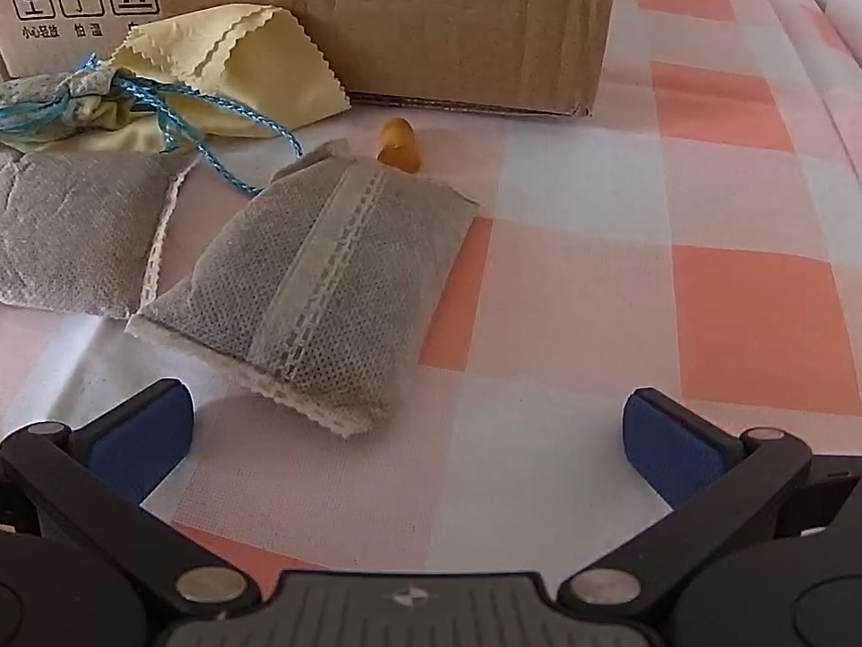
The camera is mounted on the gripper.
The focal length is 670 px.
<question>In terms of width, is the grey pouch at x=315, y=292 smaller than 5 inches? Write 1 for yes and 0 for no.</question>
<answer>1</answer>
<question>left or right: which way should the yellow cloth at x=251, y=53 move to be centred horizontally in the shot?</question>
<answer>Right.</answer>
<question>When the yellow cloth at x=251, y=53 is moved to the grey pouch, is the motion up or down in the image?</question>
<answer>Down.</answer>
